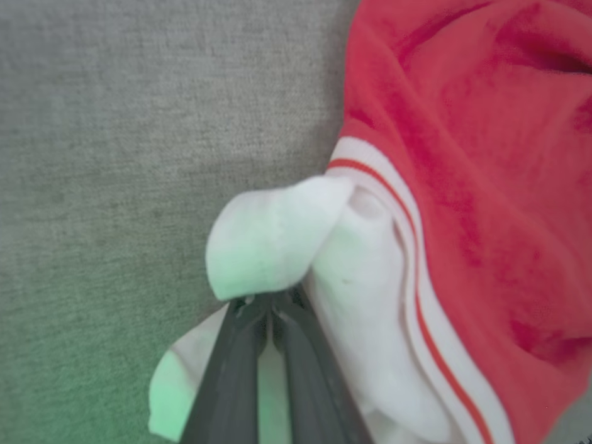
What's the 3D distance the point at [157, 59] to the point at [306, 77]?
~2.0 inches
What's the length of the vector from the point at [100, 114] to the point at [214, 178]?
~1.5 inches
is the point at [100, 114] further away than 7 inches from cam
No
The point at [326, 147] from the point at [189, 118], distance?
~1.9 inches
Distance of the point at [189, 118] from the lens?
~3.7 inches
